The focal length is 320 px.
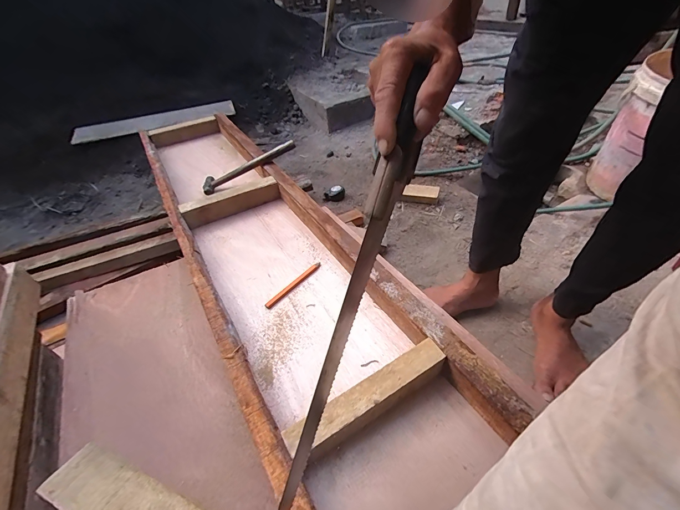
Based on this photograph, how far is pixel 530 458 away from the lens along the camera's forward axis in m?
0.198

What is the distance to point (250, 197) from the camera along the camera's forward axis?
32.47 inches

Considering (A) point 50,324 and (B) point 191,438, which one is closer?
(B) point 191,438

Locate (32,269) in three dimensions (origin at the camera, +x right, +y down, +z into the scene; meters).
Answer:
(-0.894, 0.043, 0.922)

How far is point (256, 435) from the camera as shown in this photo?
15.18 inches

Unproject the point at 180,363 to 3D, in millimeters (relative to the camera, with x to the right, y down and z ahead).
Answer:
(-270, 183, 536)

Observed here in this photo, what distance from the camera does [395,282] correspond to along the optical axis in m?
0.554

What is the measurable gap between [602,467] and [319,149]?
1521 millimetres

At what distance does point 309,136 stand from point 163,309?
1.285 meters

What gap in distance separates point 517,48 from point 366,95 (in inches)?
49.66

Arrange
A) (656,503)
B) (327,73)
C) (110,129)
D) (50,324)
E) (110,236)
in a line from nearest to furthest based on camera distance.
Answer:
(656,503) < (50,324) < (110,236) < (110,129) < (327,73)

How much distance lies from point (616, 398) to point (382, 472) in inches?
12.52

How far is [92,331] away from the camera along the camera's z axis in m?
0.594

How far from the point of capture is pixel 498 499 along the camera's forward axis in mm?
204

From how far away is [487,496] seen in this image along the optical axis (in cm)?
21.0

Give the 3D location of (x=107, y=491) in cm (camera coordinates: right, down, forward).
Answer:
(-23.0, 23.4, 31.4)

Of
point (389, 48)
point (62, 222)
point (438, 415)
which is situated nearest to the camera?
point (389, 48)

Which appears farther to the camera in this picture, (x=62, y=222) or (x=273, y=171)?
(x=62, y=222)

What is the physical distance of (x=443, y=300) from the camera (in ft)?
2.464

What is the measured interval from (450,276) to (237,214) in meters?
0.595

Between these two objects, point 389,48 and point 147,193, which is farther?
point 147,193

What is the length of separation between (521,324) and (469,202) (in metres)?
0.510

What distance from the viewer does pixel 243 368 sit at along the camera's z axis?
0.448 m
